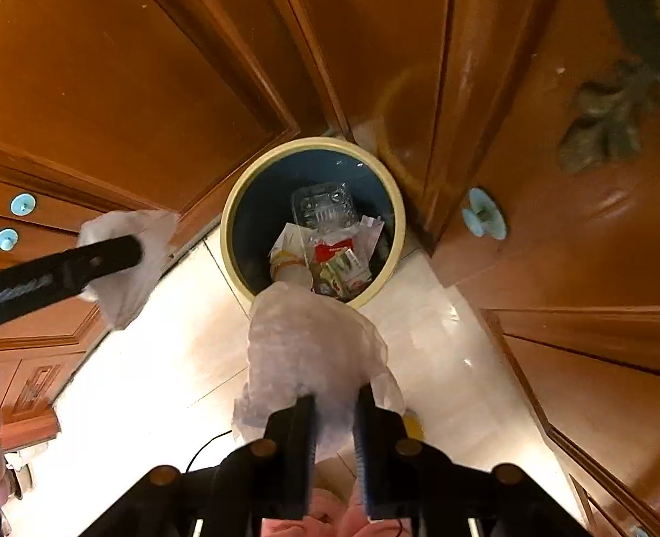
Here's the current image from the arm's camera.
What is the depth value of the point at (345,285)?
48.4 cm
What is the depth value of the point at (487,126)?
13.9 cm
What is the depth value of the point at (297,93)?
45.3 cm
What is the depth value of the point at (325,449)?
10.3 cm
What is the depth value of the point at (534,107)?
9.6 cm
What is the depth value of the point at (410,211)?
43.3 cm
